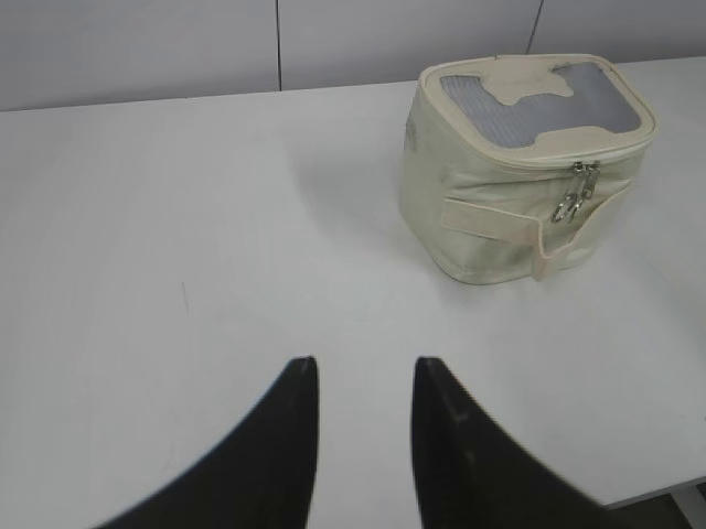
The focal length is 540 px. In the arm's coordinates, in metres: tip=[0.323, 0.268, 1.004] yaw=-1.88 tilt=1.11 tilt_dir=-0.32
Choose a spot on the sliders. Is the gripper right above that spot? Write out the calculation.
Sliders: pixel (580, 189)
Where the gripper would land: below the picture
Offset right in the picture ~ 0.170 m
Offset up in the picture ~ 0.255 m
Picture right, in the arm's axes = (cos(yaw), sin(yaw)) = (cos(-1.88), sin(-1.88)) = (-0.304, -0.953)
Picture up, in the arm's axes = (-sin(yaw), cos(yaw)) = (0.953, -0.304)
Move = offset right * picture right + offset up * picture up = 0.170 * (-0.304, -0.953) + 0.255 * (0.953, -0.304) = (0.191, -0.240) m
Goal = tip + move = (0.323, 0.268) + (0.191, -0.240) = (0.514, 0.028) m
Length of the move = sqrt(0.191**2 + (-0.240)**2) = 0.307 m
Lined up (within 0.02 m)? 0.307 >= 0.02, so no
